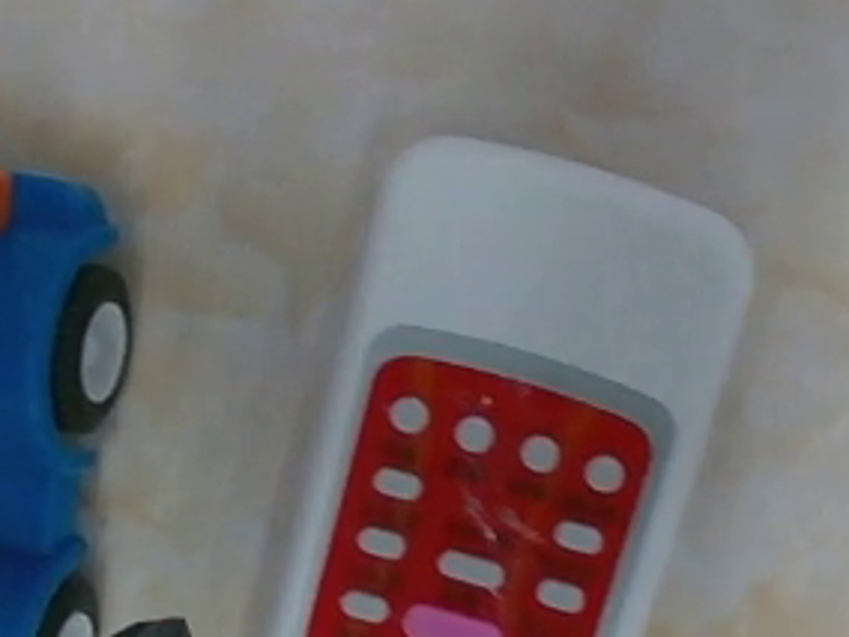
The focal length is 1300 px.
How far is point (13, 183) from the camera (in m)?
0.18
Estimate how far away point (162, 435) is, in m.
0.20
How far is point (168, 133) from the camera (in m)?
0.19
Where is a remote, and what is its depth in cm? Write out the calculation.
Pixel: (554, 288)
Edge pixels: (289, 529), (641, 635)
Size in pixels = sqrt((641 - 289)**2 + (635 - 529)**2) = 368 px
Real size ~ 5.4 cm
Depth = focal length * real size / size in pixels = 1300 * 5.4 / 368 = 19.1 cm
